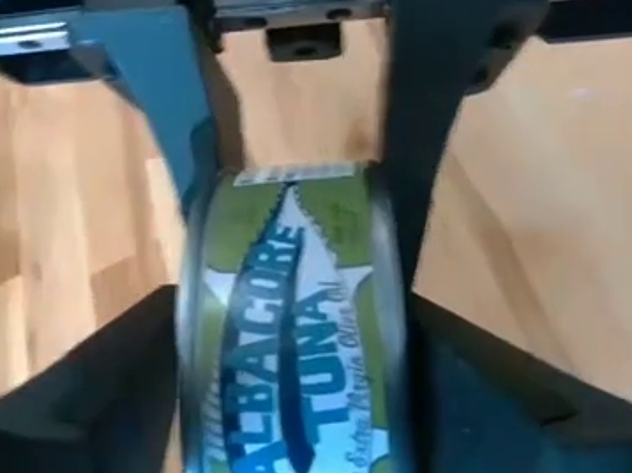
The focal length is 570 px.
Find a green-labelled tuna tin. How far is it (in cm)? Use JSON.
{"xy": [297, 457], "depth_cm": 8.3}
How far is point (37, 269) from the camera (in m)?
0.311
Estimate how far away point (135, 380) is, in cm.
7.0
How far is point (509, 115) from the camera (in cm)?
23.5
